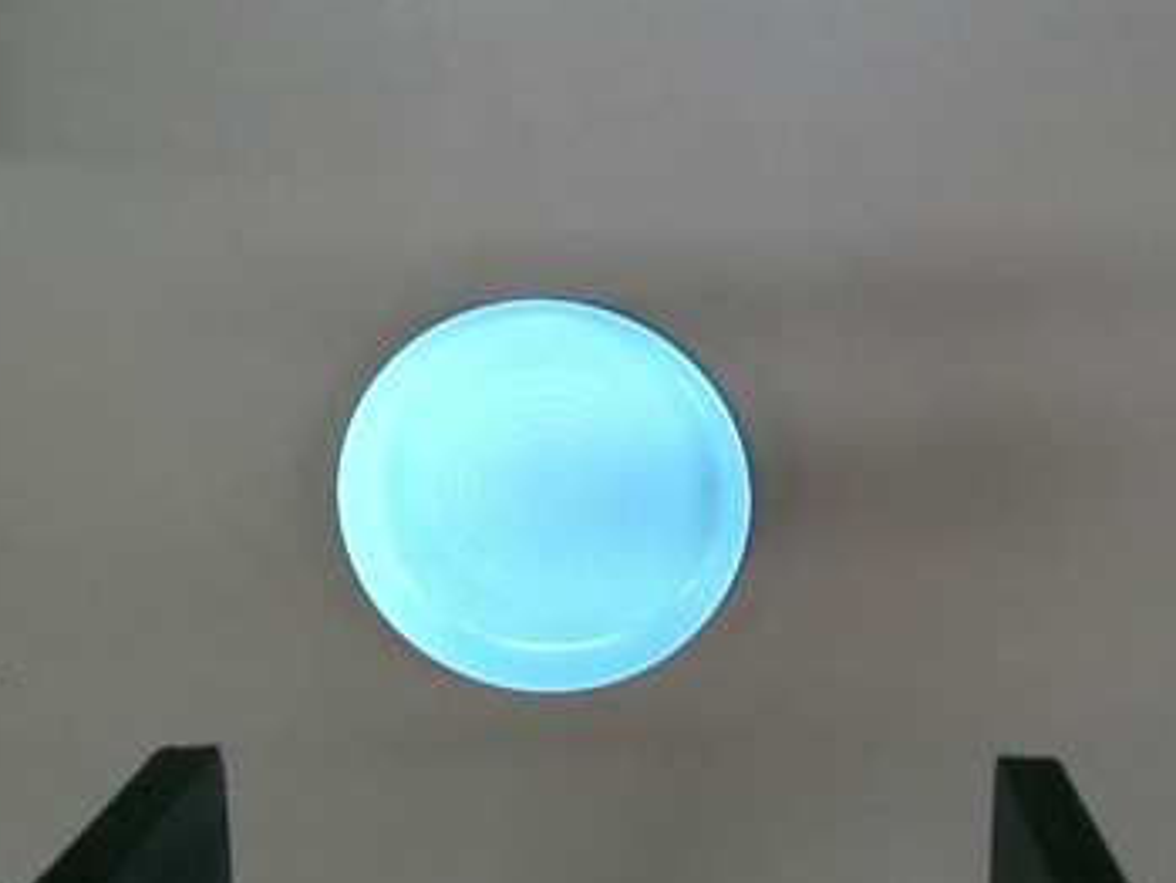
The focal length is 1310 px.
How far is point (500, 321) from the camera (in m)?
0.584
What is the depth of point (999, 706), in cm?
62.3
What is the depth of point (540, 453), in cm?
59.7
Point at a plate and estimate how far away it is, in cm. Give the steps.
Position in the image: (544, 500)
Edge pixels: (338, 497), (753, 497)
Apparent size = 753 - 338 = 415 px
Actual size: about 18.8 cm
Distance = focal length * actual size / apparent size = 1310 * 18.8 / 415 = 59.3 cm
